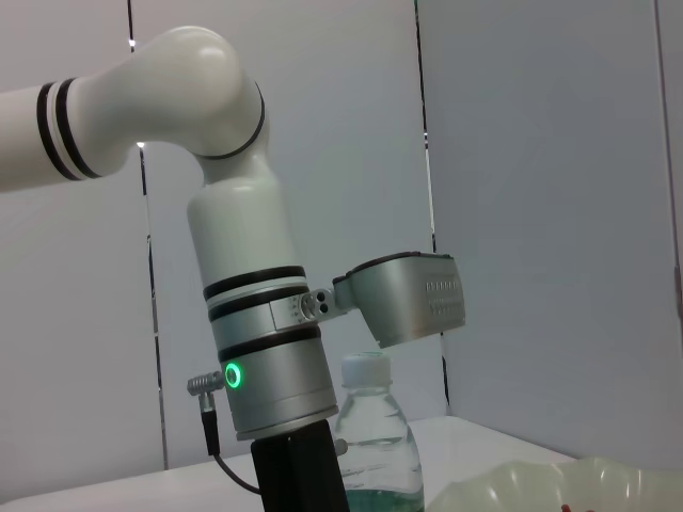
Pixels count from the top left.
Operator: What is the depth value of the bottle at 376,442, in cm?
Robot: about 40.7 cm
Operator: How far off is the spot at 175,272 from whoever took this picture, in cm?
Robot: about 84.8 cm
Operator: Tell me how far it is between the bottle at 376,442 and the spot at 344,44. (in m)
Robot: about 0.683 m
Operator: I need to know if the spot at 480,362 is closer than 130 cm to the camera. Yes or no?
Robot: yes
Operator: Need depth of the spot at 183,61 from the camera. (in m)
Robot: about 0.319 m
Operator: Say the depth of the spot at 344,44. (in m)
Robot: about 0.941 m
